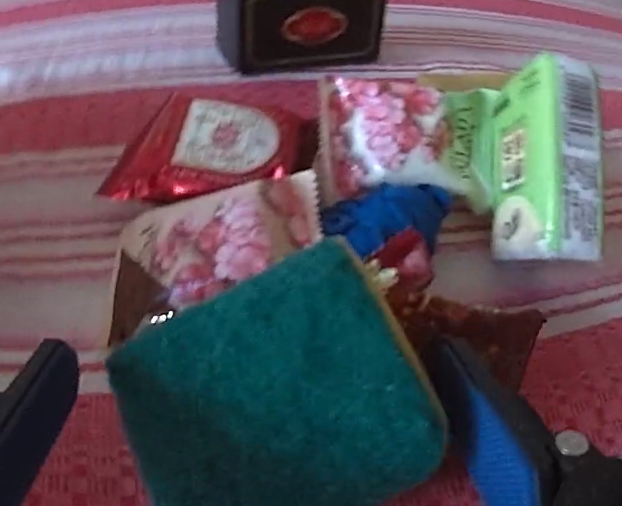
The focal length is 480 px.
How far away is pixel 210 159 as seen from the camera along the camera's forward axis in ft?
0.553

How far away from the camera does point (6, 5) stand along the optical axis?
33.2 cm

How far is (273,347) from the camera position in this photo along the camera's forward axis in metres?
0.102

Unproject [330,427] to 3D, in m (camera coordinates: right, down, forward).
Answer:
(0.005, 0.036, 0.095)

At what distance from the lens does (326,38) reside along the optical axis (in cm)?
25.9

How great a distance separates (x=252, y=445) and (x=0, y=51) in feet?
1.097

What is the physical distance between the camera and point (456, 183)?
188 mm

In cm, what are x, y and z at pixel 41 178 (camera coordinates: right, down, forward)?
(-12.6, -3.4, 19.8)

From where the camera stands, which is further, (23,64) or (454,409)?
(23,64)

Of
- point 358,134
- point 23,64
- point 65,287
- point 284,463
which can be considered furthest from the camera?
point 23,64

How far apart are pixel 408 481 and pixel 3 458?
79mm

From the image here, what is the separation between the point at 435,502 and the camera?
0.430ft

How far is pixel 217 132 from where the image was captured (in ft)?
0.566

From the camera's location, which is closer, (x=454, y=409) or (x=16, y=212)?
(x=454, y=409)

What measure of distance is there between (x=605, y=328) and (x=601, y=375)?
0.024 metres

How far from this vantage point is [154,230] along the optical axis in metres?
0.158

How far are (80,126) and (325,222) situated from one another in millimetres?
148
